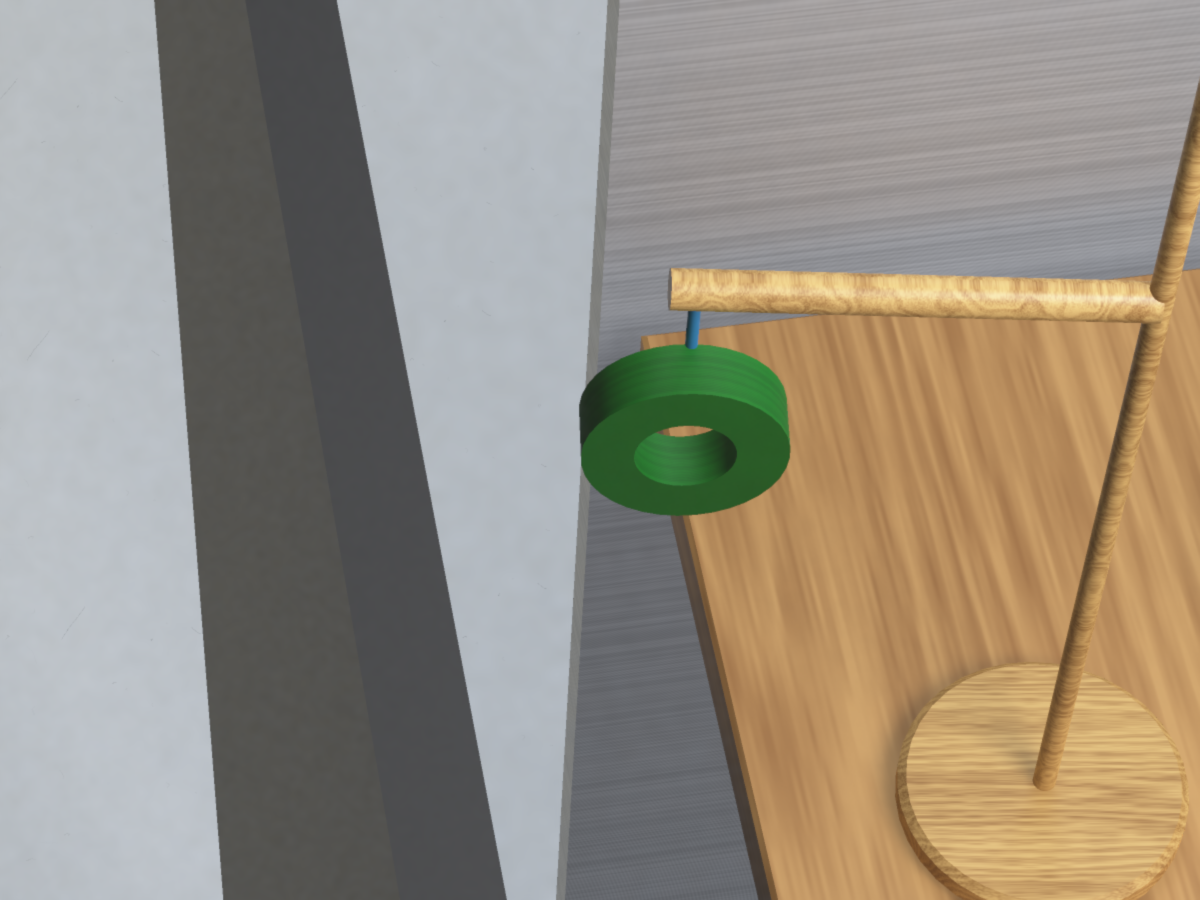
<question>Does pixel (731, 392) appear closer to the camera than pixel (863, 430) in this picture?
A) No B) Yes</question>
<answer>B</answer>
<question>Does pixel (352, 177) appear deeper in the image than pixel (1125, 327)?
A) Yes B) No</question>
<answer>B</answer>
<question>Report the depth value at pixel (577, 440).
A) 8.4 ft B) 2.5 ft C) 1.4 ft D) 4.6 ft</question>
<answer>A</answer>
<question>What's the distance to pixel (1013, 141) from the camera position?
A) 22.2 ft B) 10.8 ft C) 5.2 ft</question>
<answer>C</answer>
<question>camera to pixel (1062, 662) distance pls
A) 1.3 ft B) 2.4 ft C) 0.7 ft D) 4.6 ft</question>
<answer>D</answer>
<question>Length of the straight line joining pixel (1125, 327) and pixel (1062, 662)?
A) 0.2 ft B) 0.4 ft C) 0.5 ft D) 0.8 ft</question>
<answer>D</answer>
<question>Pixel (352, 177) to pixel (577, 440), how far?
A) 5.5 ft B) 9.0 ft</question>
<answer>A</answer>
